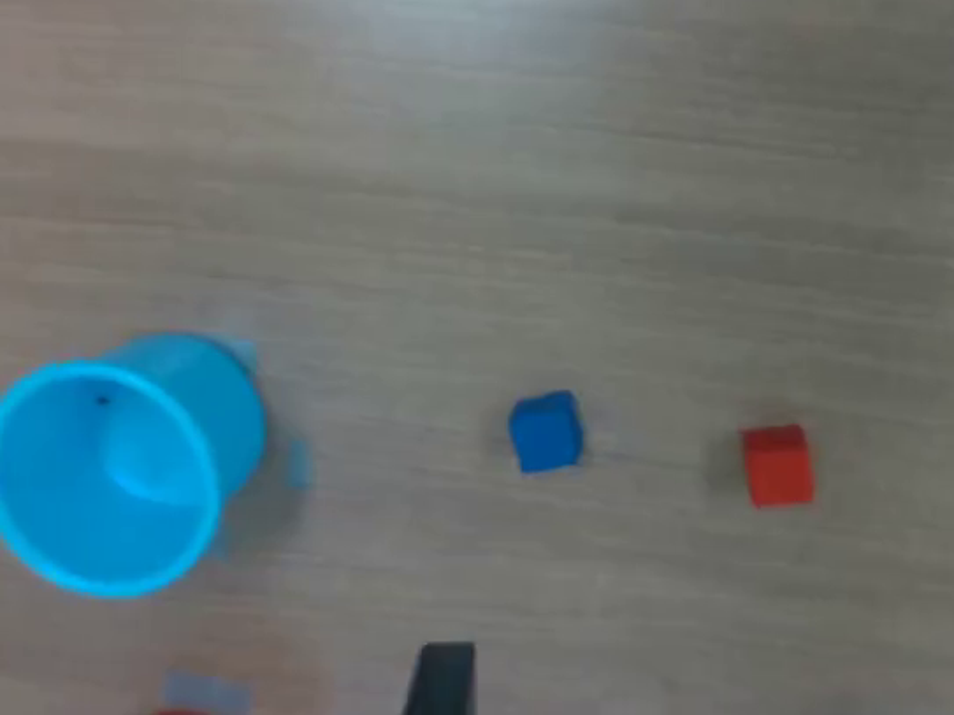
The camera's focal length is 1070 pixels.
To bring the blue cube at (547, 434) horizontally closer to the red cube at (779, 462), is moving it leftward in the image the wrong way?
yes
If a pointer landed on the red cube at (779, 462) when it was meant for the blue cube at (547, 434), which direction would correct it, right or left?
left
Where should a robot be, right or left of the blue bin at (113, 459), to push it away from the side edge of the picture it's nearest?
left
